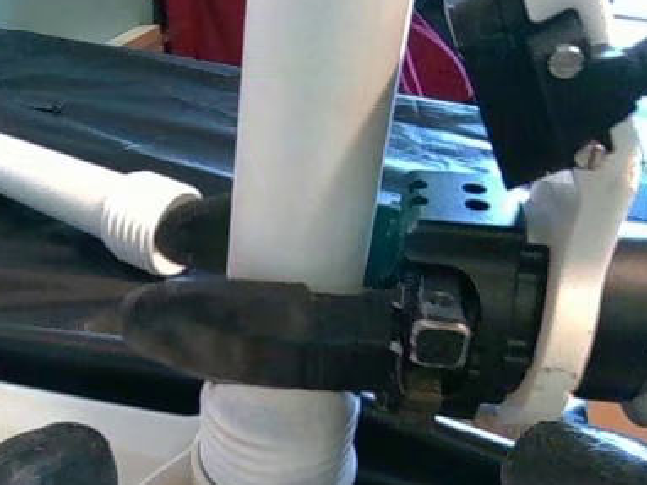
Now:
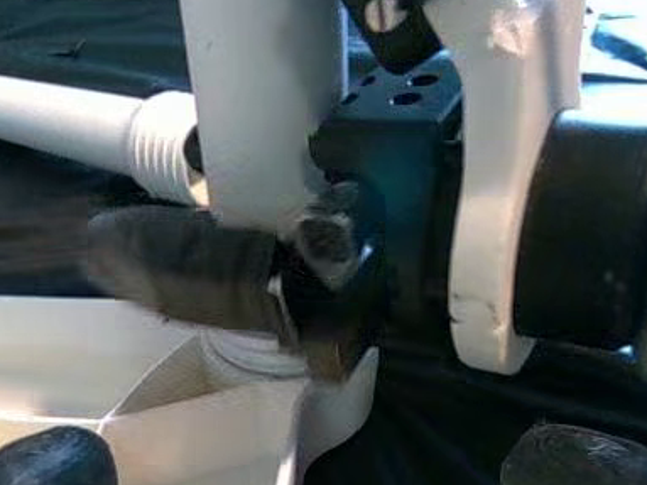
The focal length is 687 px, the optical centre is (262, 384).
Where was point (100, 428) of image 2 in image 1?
hidden
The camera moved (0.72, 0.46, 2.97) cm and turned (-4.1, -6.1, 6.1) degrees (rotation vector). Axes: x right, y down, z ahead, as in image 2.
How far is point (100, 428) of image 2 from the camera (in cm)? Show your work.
In image 1: hidden, so can't triangulate
Depth by eye ≈ 15.7 cm
